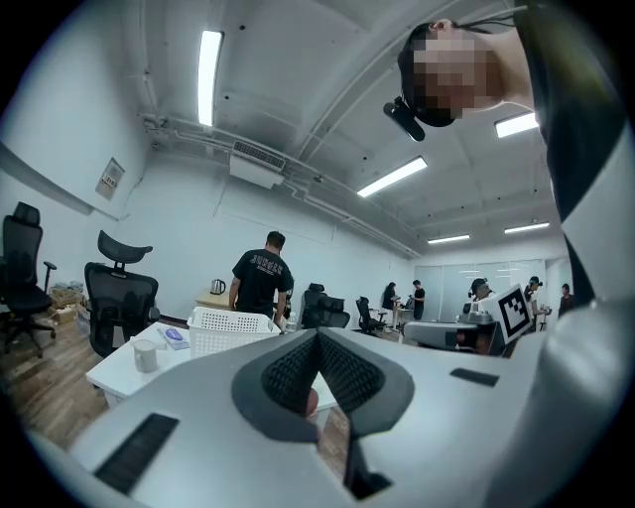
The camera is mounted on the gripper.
Is the separation between the black shirt at [260, 279] and the camera under 300 centimeters? Answer yes or no. Yes
Compute the depth of the surface at [293, 171] in camera coordinates. In camera coordinates, the surface at [293, 171] has a depth of 272 centimeters.
I'd like to know the distance between the surface at [423, 285] and the surface at [293, 171]. The straight-line distance between the surface at [423, 285] and the surface at [293, 171] is 555 centimeters.
How far away does the surface at [294, 250] sit from the point where this was shot? Seen from the camera, the surface at [294, 250] lies at a depth of 321 centimeters.
